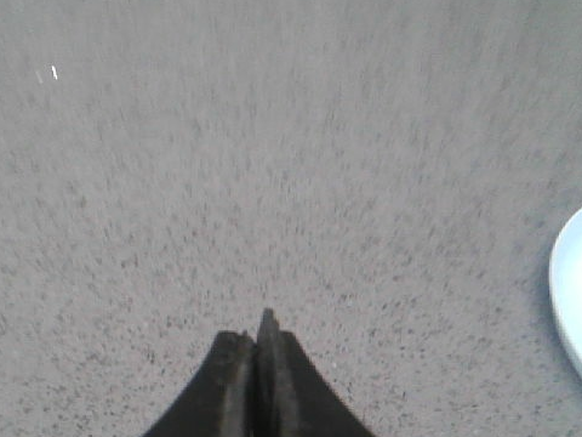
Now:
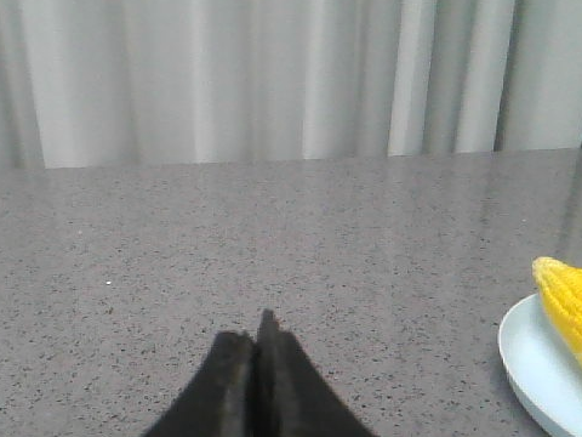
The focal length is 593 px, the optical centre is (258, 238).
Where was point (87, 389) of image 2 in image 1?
[63, 317]
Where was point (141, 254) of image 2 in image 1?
[120, 120]
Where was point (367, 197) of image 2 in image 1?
[395, 33]
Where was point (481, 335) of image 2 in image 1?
[523, 244]
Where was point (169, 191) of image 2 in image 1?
[151, 22]
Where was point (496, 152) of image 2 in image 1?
out of view
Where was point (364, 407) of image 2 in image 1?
[381, 345]
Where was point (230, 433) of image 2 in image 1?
on the gripper
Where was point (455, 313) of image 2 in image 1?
[493, 212]
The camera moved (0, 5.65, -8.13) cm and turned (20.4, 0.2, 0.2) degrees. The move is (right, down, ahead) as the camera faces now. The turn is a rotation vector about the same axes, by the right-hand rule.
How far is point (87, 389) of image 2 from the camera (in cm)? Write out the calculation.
In image 1: (63, 317)
Lens distortion: small
Without the rotation = (63, 317) rotated by (-20.4, -0.2, -0.2) degrees = (37, 554)
Shift in y = 554 - 389 = 165 px
Pixels from centre = 554 - 238 = 316 px
Depth = (focal length × move down - pixels from centre × move ahead) / shift = (593 × 5.65 - 316 × (-8.13)) / 165 = (3350.45 - (-2569.08)) / 165 = 5919.53 / 165 = 35.9 cm
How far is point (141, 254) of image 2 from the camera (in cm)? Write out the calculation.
In image 1: (120, 120)
Lens distortion: small
Without the rotation = (120, 120) rotated by (-20.4, -0.2, -0.2) degrees = (119, 334)
Shift in y = 334 - 254 = 80 px
Pixels from centre = 334 - 238 = 96 px
Depth = (focal length × move down - pixels from centre × move ahead) / shift = (593 × 5.65 - 96 × (-8.13)) / 80 = (3350.45 - (-780.48)) / 80 = 4130.93 / 80 = 51.6 cm
